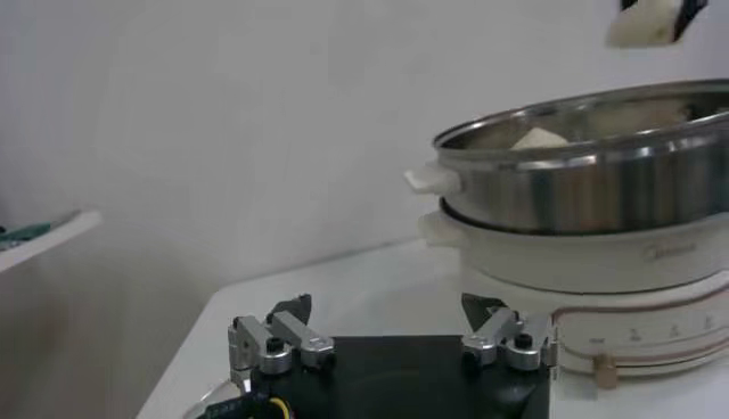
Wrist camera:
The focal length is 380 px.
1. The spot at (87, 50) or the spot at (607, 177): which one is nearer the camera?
spot at (607, 177)
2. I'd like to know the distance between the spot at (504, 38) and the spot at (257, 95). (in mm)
441
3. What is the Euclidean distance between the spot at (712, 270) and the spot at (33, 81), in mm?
931
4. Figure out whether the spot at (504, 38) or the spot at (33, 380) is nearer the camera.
spot at (504, 38)
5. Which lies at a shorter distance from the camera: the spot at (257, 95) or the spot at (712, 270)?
spot at (712, 270)
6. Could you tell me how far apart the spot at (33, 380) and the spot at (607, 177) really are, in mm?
1061
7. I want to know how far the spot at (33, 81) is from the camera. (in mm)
622
